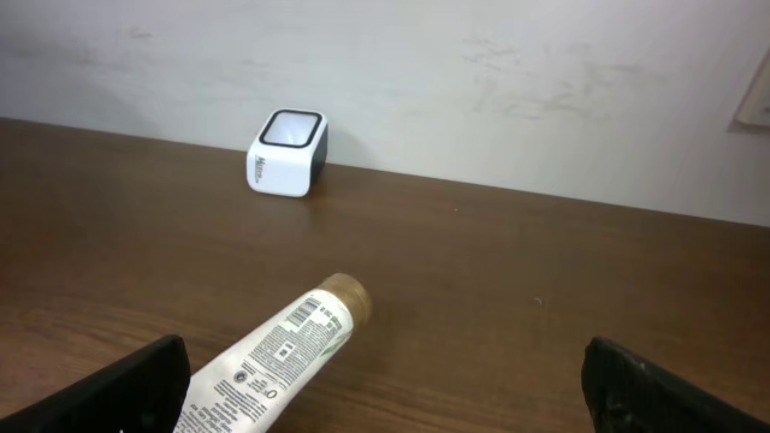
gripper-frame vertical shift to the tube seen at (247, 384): 4.8 in down.
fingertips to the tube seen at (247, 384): 7.1 in.
